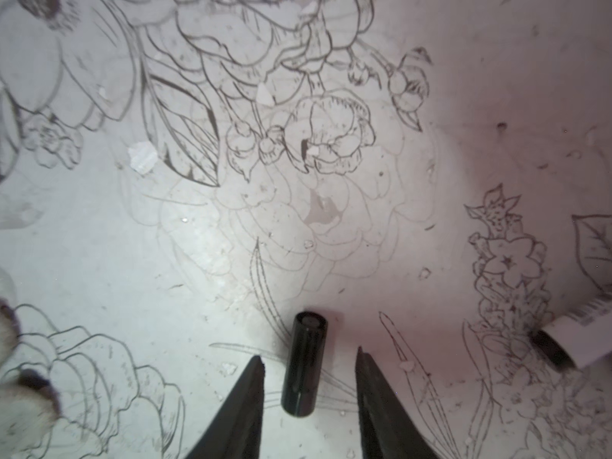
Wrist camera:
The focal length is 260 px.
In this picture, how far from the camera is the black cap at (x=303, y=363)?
10 centimetres.
